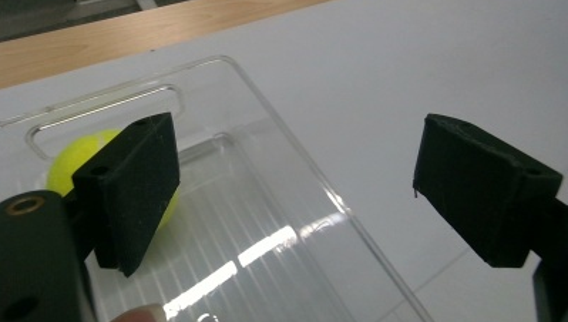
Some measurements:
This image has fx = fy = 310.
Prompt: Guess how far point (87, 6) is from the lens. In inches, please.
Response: 54.6

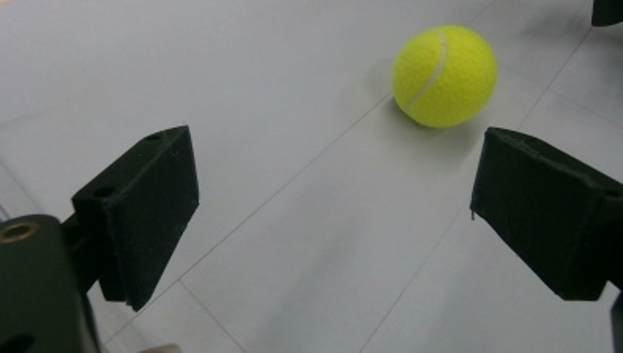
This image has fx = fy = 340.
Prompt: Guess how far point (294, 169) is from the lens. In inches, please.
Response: 8.7

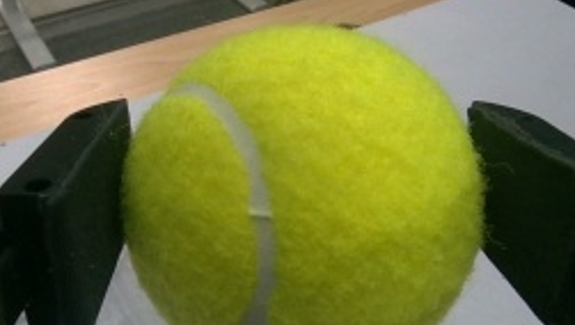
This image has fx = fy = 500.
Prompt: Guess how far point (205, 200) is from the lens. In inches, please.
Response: 3.2

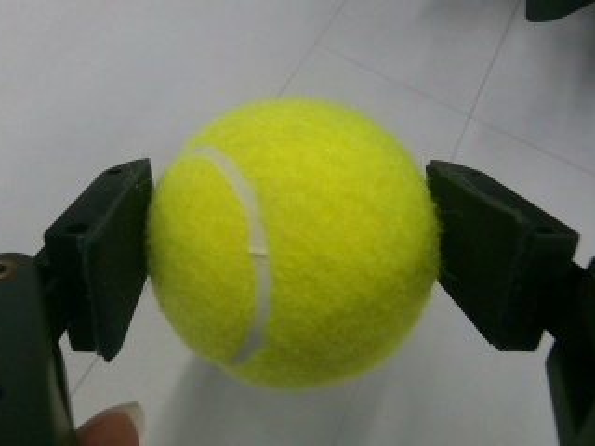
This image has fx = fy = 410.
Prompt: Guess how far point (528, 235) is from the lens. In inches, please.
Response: 3.1

